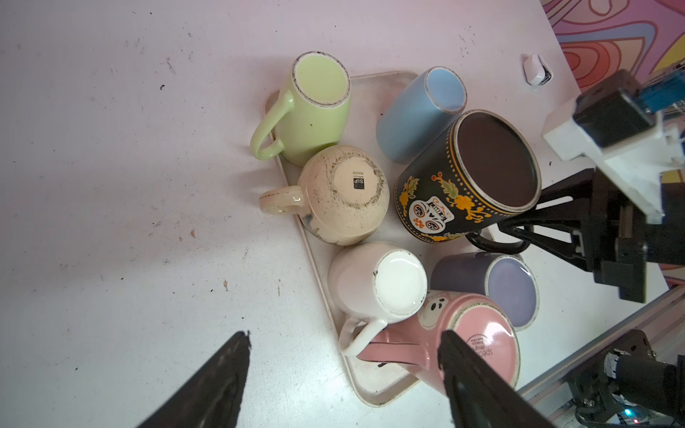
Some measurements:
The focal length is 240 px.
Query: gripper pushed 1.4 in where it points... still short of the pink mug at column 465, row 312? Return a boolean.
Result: True
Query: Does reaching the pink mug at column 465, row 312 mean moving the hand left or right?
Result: In this image, the pink mug at column 465, row 312 sits on the gripper's right.
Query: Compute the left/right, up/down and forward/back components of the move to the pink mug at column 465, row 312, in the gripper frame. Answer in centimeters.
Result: In the gripper's frame, the offset from the fingertips to the pink mug at column 465, row 312 is 10.3 cm to the right, 7.4 cm down and 8.1 cm forward.
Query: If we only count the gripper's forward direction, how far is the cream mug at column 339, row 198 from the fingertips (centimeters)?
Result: Depth-wise, along the approach, the cream mug at column 339, row 198 lies in front of the fingers by 14.0 cm.
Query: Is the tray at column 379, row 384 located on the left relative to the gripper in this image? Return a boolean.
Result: False
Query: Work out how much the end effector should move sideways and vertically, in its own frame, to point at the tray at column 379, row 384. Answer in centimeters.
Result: The in-plane displacement from the gripper axis to the tray at column 379, row 384 amounts to 4.3 cm to the right and 21.0 cm down.
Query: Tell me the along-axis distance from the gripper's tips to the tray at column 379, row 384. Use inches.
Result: Ignoring sideways offset, the tray at column 379, row 384 is ahead of the fingertips along the tool axis by 4.1 in.
